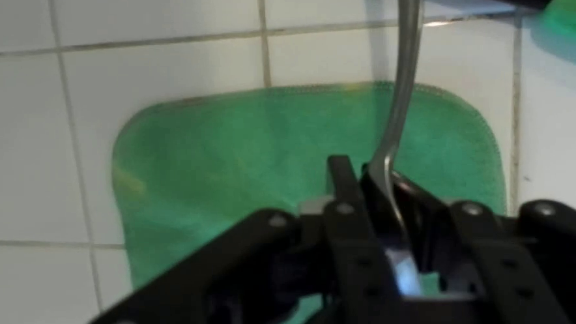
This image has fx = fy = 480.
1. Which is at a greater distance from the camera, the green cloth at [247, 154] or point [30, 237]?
point [30, 237]
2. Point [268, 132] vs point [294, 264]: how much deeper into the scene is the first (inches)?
4.5 in
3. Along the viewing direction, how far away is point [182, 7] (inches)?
9.0 in
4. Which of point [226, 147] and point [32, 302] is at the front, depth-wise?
point [226, 147]
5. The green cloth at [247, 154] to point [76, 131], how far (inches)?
3.9 in
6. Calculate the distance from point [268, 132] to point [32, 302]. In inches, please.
7.6 in
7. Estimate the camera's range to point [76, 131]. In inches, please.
10.3 in
